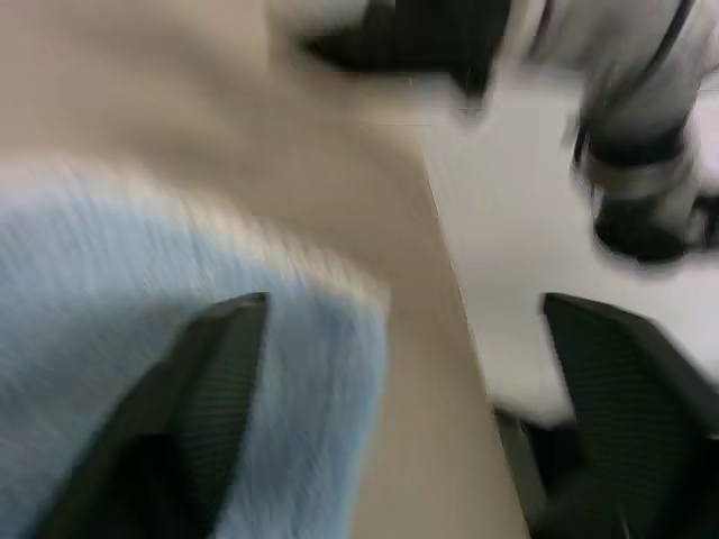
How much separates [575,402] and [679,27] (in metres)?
0.20

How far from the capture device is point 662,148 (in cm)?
26.2

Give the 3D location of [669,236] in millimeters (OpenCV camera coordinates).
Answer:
(217, -25, 307)

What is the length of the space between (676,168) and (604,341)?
0.864 feet

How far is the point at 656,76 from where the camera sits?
0.729 ft

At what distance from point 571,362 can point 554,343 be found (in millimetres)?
13

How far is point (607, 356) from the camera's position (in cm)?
7.8

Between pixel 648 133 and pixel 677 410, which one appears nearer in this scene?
pixel 677 410

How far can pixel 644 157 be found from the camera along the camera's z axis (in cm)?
26.8

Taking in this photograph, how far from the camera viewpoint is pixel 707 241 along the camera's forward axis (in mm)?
316

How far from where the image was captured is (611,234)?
323mm

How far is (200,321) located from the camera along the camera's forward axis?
0.08m

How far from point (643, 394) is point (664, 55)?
21.5 centimetres

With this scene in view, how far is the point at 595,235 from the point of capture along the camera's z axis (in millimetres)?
337

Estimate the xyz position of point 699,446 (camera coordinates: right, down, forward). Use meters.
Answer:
(0.047, 0.024, 0.060)

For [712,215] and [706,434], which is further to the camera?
[712,215]

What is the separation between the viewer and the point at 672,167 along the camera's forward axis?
10.79 inches

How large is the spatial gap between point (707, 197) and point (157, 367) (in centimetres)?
37.1

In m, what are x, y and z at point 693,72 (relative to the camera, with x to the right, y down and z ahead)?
(0.170, -0.102, 0.223)

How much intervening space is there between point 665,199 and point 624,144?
0.06 meters

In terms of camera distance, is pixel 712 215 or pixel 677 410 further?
pixel 712 215
